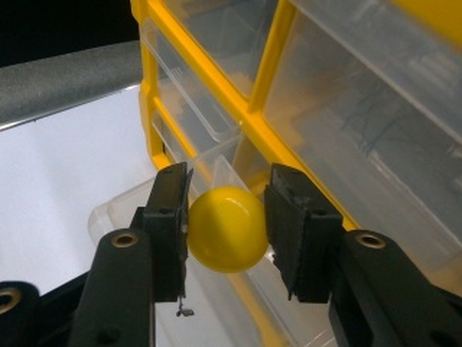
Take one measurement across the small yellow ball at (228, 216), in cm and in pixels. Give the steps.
Real size ≈ 2.4 cm
Endpoints: (228, 185), (228, 272)
Apparent size = 272 - 185 = 87 px
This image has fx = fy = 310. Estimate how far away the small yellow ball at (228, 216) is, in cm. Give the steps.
Distance = focal length × real size / apparent size = 310 × 2.4 / 87 = 8.6 cm
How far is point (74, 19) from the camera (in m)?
1.198
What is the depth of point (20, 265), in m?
0.323
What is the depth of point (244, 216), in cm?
8.6
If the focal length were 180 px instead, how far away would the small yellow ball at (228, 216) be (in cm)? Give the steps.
Distance = focal length × real size / apparent size = 180 × 2.4 / 87 = 5.0 cm
